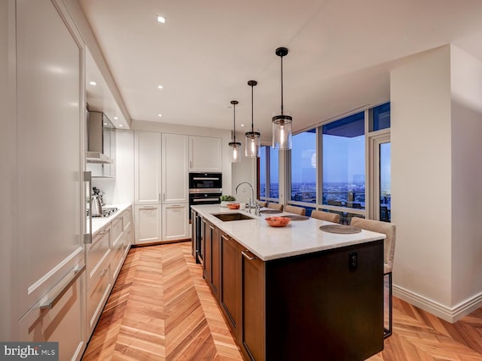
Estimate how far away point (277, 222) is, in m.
2.188
